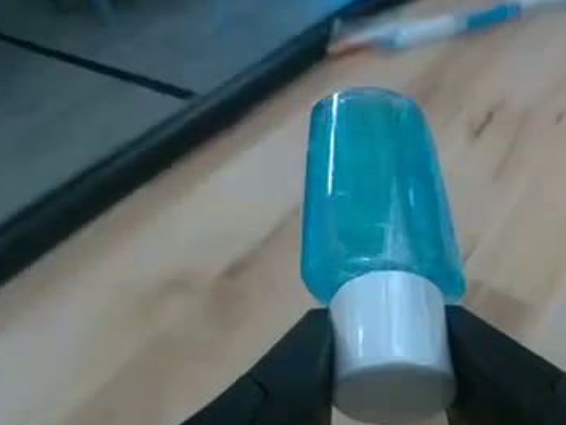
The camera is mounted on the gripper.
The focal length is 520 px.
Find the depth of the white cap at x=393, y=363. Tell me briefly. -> Somewhere near 3.4 in.
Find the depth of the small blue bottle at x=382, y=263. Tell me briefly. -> Somewhere near 4.0 in.
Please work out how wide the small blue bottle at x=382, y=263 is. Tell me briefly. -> Roughly 1.3 in.
